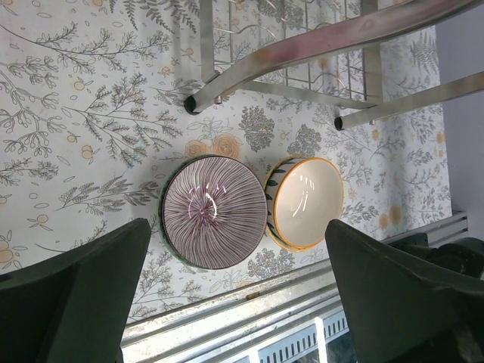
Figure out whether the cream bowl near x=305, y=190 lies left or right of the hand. For the cream bowl near x=305, y=190, it's right.
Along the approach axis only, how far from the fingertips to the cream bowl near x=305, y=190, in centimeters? The cream bowl near x=305, y=190: 16 centimeters.
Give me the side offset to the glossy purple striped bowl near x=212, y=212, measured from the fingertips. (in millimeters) 31 millimeters left.
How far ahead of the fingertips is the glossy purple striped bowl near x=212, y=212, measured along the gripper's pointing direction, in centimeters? 11 centimeters more.
